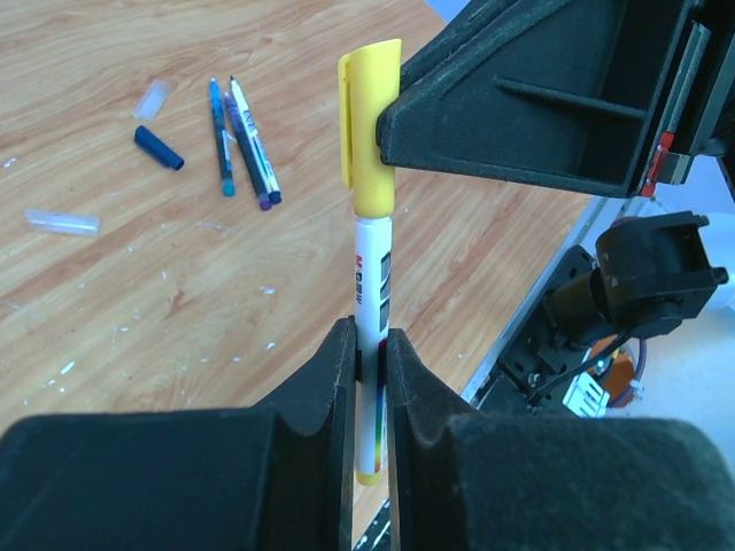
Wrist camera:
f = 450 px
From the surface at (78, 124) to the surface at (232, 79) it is 13 centimeters.
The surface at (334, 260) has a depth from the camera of 38 centimeters.
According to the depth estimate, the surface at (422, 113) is 10 centimeters from the camera.
